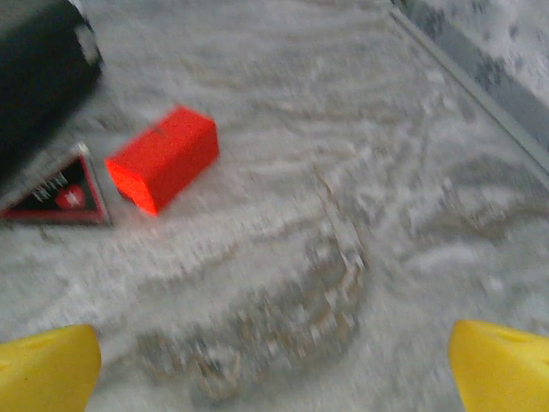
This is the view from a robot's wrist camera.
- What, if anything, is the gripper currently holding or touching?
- Nothing
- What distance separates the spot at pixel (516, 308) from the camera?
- 0.172 m.
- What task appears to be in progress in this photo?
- The gripper appears to be preparing to pick up the red block.
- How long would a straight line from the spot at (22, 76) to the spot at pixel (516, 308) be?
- Looks like 0.294 m.
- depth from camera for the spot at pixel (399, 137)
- 0.252 m, roughly.
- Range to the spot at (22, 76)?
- Roughly 0.205 m.
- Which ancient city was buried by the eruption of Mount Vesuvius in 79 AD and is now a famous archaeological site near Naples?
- The city was Pompeii.
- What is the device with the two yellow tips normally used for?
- Grasping and moving objects
